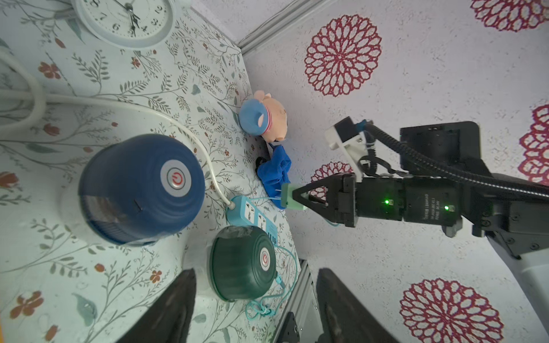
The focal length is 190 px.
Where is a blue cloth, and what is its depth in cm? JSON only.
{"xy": [273, 169], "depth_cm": 47.4}
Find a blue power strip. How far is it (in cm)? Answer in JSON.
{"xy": [244, 216], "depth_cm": 36.4}
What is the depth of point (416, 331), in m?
0.546
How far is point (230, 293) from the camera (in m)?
0.225
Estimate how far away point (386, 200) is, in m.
0.269
